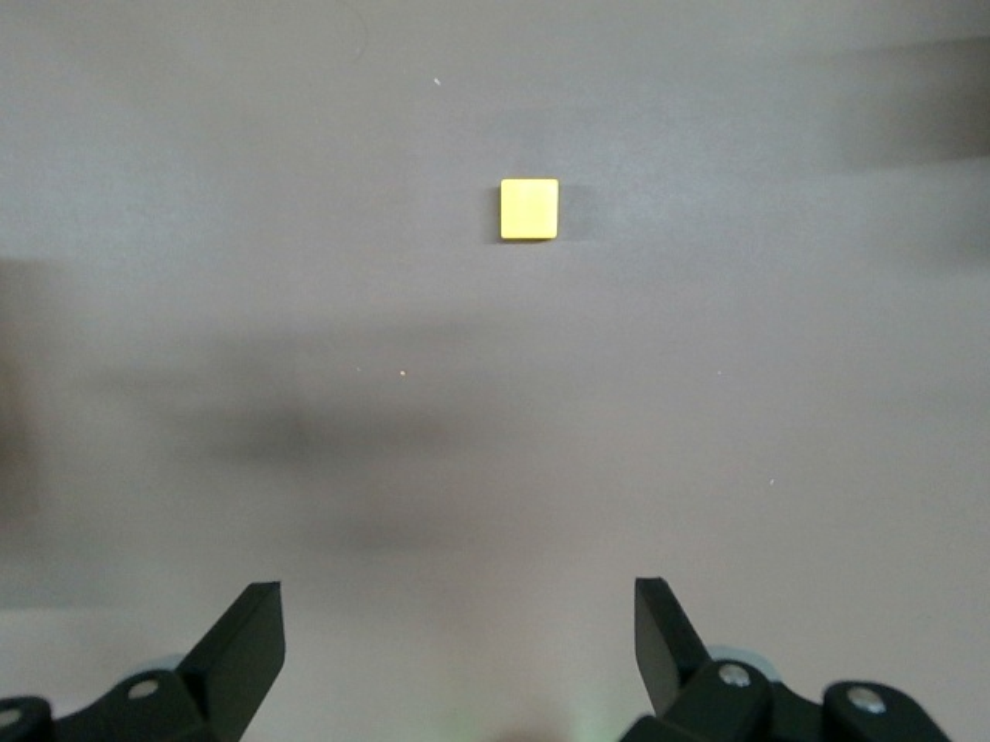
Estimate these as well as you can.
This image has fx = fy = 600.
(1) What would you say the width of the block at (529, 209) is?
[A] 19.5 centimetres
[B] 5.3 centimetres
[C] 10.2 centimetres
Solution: B
